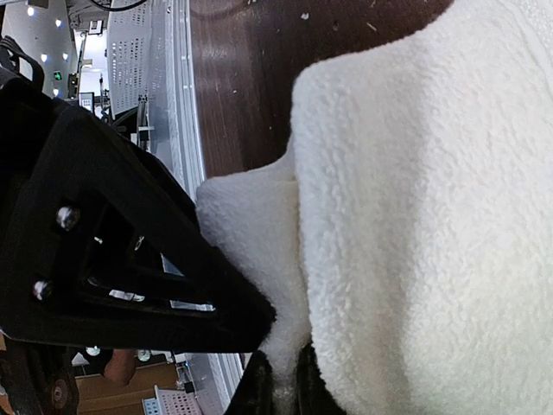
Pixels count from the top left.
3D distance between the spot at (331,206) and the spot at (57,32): 4268 mm
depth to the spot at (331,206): 66 mm
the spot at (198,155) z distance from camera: 233 mm
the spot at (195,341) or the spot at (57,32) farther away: the spot at (57,32)
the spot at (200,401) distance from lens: 532 mm
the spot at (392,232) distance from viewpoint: 62 mm
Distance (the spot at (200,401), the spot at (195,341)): 621 mm
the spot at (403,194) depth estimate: 60 mm
